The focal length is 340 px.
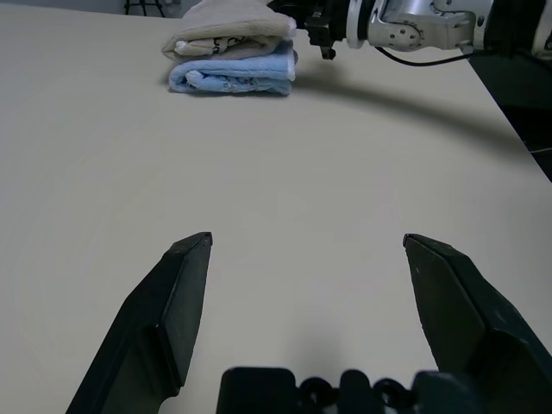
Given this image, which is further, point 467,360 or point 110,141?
point 110,141

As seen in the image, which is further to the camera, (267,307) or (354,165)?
(354,165)

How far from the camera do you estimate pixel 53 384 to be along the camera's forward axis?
0.524 feet

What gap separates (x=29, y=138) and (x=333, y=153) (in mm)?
297

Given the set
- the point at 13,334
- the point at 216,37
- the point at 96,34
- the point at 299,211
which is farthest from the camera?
the point at 96,34

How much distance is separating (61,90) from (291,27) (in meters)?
0.29

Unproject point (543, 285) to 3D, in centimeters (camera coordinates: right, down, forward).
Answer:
(17.9, 5.0, 22.5)

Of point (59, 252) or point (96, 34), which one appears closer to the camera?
point (59, 252)

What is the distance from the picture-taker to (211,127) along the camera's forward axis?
1.185 ft

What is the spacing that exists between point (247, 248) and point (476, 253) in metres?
0.16

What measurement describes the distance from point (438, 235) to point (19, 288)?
0.28 m

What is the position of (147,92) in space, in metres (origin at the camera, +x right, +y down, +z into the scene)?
(-0.160, -0.147, 0.423)

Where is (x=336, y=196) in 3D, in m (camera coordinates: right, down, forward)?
(0.051, -0.011, 0.284)

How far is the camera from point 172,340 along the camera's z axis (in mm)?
79

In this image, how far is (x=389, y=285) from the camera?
21.8cm

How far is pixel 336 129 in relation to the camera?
373 mm

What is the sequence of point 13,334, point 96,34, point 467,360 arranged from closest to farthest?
point 467,360 < point 13,334 < point 96,34

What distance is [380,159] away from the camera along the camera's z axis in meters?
0.33

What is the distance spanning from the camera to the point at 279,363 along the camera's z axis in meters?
0.17

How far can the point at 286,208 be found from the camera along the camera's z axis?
0.27 meters

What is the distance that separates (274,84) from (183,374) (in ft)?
1.27

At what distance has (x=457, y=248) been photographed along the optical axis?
24.6 centimetres

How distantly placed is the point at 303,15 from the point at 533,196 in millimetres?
314
